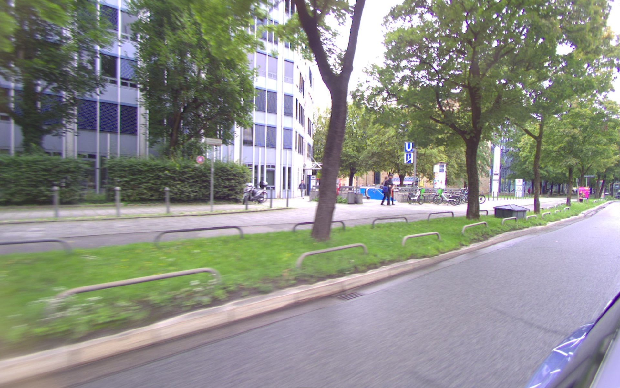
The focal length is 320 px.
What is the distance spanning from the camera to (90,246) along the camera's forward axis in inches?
220

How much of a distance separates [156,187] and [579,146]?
95.3 ft

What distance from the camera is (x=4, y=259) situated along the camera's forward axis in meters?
4.93

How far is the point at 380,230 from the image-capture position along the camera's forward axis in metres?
9.46

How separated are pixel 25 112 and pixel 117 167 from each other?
15.3ft

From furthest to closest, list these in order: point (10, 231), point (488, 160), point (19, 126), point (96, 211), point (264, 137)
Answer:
point (488, 160) → point (264, 137) → point (19, 126) → point (96, 211) → point (10, 231)

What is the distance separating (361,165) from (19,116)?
41.1m

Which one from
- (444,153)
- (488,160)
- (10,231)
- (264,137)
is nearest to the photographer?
(10,231)

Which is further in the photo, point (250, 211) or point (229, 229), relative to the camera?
point (250, 211)

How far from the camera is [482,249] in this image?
852 cm

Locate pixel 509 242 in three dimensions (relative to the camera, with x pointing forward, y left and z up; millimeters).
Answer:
(9286, -5899, -1450)

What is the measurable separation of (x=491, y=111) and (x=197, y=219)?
35.8 ft

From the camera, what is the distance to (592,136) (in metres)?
24.1

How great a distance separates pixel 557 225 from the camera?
47.2 ft

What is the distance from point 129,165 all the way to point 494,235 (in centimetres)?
1496

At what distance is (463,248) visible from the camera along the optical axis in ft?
27.0

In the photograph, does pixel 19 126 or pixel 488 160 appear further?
pixel 488 160

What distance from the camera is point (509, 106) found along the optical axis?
11493mm

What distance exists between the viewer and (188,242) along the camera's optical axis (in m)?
6.66

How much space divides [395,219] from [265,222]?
5226 mm

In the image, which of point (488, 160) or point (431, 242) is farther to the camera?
point (488, 160)

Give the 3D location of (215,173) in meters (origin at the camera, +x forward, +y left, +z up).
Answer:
(17.02, 4.81, 0.87)

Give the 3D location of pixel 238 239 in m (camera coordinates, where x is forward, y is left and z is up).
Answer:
(7.11, 1.50, -1.04)
